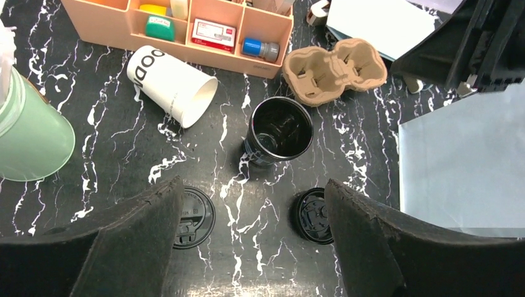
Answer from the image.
Query: To crop this photo so the dark cup near (x=279, y=136) stays in but the white cup near (x=177, y=86) is cut off, which side should I trim from, right or left?
Result: Left.
Query: If the image is covered over from the bottom upward, is the dark cup near (x=279, y=136) hidden before the white cup near (x=177, y=86)?
Result: Yes.
Query: Which direction, left or right from the camera's perspective, does the white cup near (x=177, y=86) travel if someone pushes it directly away from the dark cup near (x=279, y=136)?
Result: Left.
Query: Reading the image from its top edge downward, does the white cup near (x=177, y=86) come before the dark cup near (x=279, y=136)?
Result: Yes.
